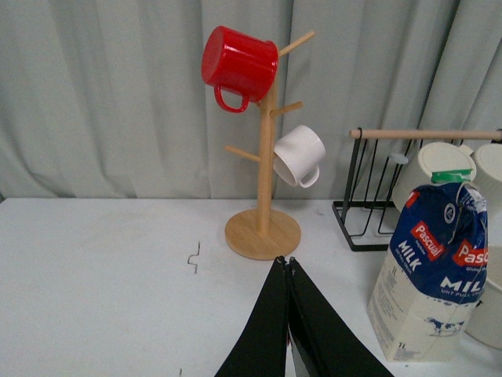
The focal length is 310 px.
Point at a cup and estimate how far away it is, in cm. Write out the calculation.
Position in the image: (300, 151)
Edge pixels: (280, 177), (319, 138)
Apparent size = √((319 − 280)² + (177 − 138)²) = 55 px
Actual size ≈ 8.4 cm
Distance = focal length × actual size / apparent size = 310 × 8.4 / 55 = 47.3 cm
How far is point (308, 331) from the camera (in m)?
0.069
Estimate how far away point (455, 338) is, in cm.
30.9
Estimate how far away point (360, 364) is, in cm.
6.0
